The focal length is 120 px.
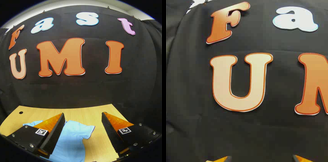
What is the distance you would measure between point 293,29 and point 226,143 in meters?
0.782

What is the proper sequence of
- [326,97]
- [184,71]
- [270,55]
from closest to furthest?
[326,97]
[270,55]
[184,71]

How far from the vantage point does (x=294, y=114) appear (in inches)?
19.57

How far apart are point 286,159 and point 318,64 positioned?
567 millimetres

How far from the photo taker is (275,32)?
58.2 cm

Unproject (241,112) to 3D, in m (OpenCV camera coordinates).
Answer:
(-0.028, 0.171, 0.582)

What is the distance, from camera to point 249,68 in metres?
0.595

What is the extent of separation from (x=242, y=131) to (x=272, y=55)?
45.1cm

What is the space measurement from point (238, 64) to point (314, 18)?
510 millimetres

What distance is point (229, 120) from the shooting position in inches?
23.68

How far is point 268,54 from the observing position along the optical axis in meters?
0.565

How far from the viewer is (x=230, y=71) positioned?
2.065 ft

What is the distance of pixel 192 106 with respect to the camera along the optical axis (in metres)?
0.671

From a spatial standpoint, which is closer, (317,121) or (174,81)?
(317,121)

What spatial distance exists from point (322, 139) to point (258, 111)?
1.185 feet

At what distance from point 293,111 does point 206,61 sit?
0.572 meters

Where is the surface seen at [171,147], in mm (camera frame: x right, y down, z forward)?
(-473, 407, 529)

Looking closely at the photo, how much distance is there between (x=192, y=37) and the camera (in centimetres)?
73.6

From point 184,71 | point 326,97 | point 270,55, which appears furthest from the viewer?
point 184,71

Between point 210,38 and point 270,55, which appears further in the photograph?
point 210,38

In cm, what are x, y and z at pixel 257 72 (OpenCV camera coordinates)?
(4.9, -4.3, 57.1)

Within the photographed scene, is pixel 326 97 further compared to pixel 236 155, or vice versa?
pixel 236 155

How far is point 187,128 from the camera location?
620 millimetres
